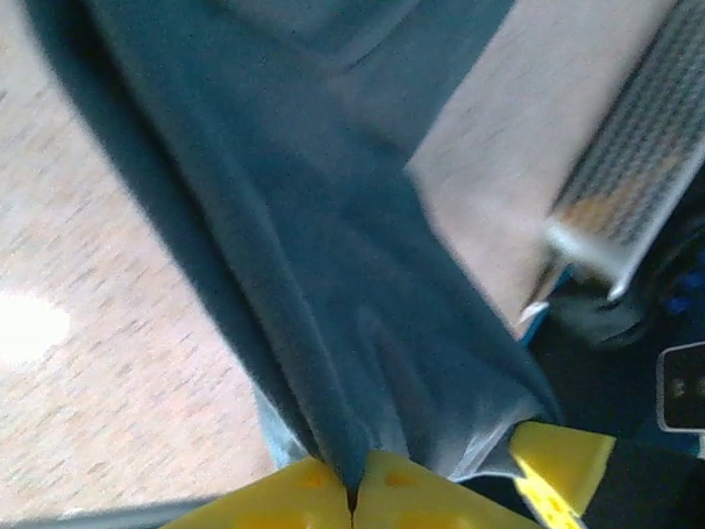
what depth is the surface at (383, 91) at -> 0.29 meters
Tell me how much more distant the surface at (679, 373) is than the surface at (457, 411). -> 0.04 meters
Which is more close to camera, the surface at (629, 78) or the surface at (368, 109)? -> the surface at (368, 109)
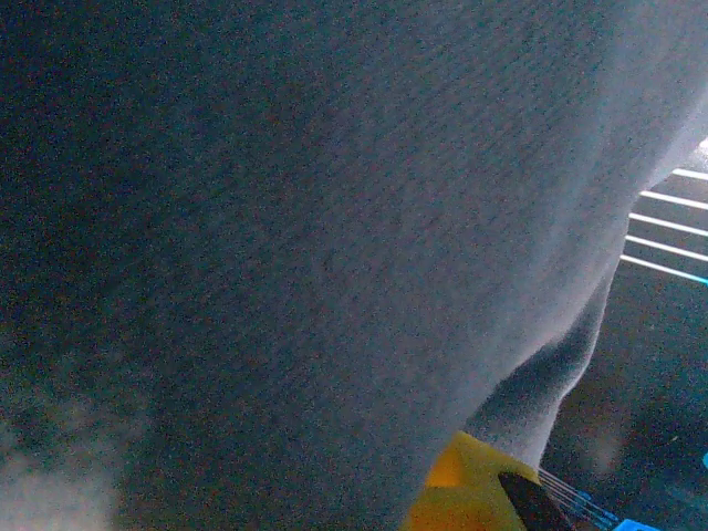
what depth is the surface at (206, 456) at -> 0.05 meters
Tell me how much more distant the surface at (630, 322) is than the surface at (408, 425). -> 0.25 meters
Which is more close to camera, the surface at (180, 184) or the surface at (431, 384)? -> the surface at (180, 184)
